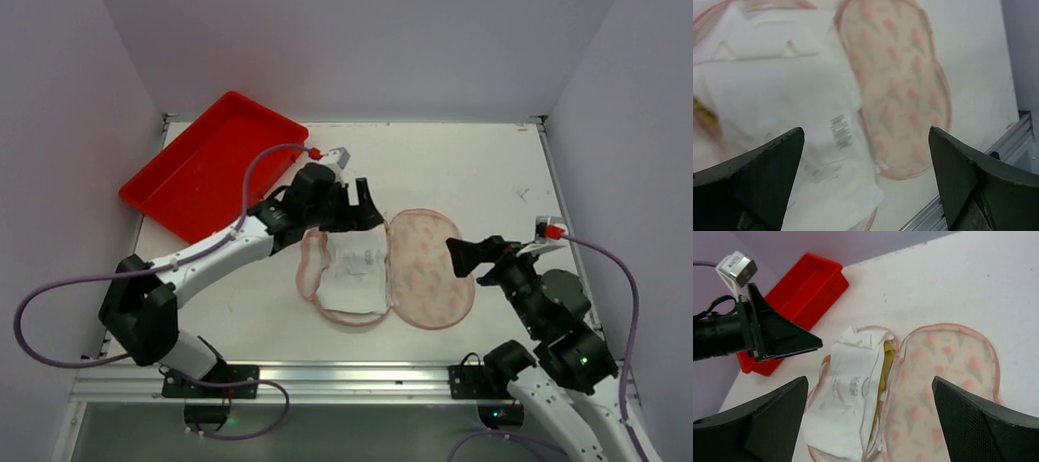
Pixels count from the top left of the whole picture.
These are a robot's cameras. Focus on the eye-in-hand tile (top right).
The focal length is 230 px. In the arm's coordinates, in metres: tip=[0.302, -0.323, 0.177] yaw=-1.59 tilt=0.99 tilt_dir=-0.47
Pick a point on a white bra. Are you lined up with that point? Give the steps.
White bra: pixel (768, 86)
Spot straight below the gripper: (818, 118)
Offset right in the image ≈ -0.047 m
Offset up in the image ≈ 0.031 m
Image right, in the arm's axes = (cos(yaw), sin(yaw)) = (cos(-1.59), sin(-1.59)) = (-0.019, -1.000)
Image up, in the arm's axes = (-sin(yaw), cos(yaw)) = (1.000, -0.019)
Move = offset right × image right + offset up × image up = -0.047 × (-0.019, -1.000) + 0.031 × (1.000, -0.019) = (0.032, 0.046) m
Goal = tip + move = (0.302, -0.323) + (0.032, 0.046) = (0.334, -0.277) m
Length of the move = √(0.032² + 0.046²) = 0.056 m
Lined up (within 0.02 m)? 0.056 ≥ 0.02, so no
